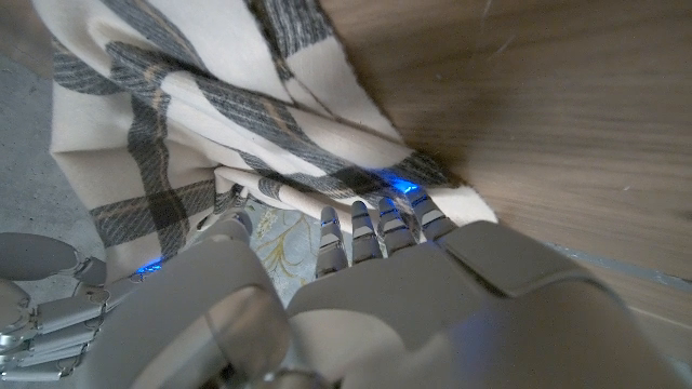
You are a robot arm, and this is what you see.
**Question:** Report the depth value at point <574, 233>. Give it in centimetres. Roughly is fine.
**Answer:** 16 centimetres

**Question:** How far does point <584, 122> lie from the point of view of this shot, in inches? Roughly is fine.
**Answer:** 4 inches

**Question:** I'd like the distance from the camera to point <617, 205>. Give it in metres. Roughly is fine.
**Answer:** 0.12 metres

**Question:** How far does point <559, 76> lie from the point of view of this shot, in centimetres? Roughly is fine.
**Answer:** 8 centimetres

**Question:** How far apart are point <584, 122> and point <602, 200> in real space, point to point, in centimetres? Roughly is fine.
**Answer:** 6 centimetres

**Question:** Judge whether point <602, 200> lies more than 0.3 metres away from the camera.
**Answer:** nope

